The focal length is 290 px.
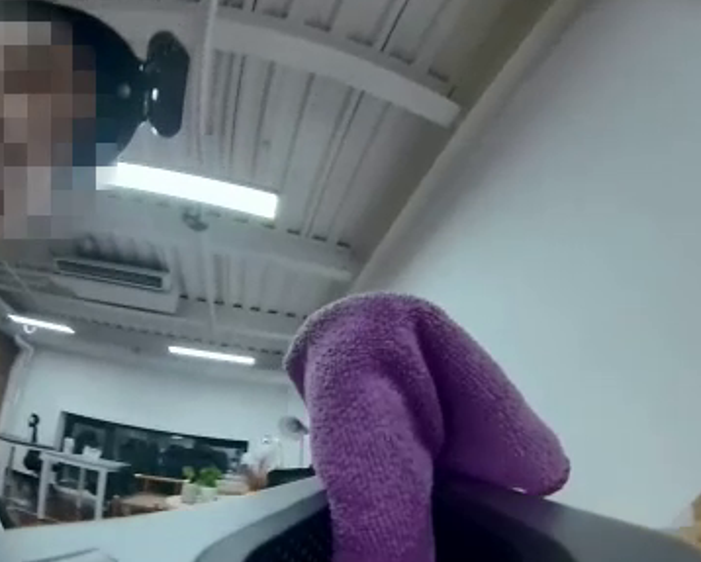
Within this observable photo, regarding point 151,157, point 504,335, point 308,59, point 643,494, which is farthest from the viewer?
point 151,157

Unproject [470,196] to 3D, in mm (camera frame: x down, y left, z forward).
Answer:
(-429, -580, 1376)

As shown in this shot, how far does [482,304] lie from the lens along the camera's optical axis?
116.0 centimetres

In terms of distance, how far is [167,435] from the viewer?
342.8 cm

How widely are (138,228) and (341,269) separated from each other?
1.784 meters

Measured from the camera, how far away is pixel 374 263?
2294 mm

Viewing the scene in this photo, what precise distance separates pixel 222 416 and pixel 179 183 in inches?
137.43

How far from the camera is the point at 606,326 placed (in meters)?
0.631

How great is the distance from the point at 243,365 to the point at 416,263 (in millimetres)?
3483

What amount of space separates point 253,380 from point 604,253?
4.444m

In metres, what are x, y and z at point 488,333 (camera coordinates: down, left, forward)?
(0.205, -0.554, 1.091)

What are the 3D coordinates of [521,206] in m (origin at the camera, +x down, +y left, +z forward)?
(-0.313, -0.663, 1.048)

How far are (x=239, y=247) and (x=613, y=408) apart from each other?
2.566 metres

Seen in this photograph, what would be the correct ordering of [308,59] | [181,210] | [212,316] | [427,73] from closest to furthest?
[308,59], [427,73], [181,210], [212,316]

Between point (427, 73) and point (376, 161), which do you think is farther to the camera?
point (376, 161)

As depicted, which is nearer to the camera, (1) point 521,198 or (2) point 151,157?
(1) point 521,198

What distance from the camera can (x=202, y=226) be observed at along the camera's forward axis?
186.2cm

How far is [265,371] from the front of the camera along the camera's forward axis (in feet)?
14.175

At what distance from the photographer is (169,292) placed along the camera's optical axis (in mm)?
3087

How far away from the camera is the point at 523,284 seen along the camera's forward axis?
97.1 cm

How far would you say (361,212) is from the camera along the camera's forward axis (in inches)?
94.86

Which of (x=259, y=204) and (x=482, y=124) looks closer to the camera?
(x=482, y=124)

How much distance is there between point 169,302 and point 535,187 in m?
3.645
